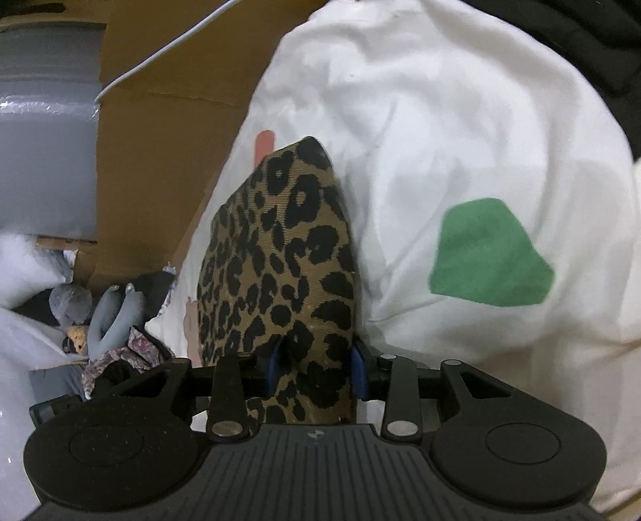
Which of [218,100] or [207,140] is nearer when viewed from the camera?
[218,100]

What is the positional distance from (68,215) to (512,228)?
81.6cm

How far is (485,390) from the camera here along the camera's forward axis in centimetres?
7.2

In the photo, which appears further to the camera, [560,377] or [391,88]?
[391,88]

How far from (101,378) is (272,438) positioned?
0.846 metres

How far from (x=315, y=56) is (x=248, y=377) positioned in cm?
22.1

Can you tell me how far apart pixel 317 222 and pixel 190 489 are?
116 millimetres

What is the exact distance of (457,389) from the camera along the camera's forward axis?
7.1 cm

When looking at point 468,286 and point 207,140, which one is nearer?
point 468,286

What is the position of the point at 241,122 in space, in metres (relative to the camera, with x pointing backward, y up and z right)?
(-0.356, 0.204, -0.104)

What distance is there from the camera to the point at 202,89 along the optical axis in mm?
293

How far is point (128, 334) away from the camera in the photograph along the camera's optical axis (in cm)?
62.8

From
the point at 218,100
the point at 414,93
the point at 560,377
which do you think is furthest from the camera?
the point at 218,100

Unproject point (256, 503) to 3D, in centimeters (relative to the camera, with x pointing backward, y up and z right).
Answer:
(-3.6, -3.6, -1.0)

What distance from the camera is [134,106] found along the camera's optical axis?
0.947 ft

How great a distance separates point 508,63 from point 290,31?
0.214 m

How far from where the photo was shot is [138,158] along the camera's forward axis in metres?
0.388

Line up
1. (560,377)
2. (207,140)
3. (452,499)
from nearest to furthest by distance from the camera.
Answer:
(452,499)
(560,377)
(207,140)

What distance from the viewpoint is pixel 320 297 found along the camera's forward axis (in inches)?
4.80

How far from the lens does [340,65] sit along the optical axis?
0.165 metres

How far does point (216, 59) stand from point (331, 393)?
335mm

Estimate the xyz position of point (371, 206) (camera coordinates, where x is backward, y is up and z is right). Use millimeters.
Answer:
(-147, 34, 26)

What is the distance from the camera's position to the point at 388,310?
13.5 cm
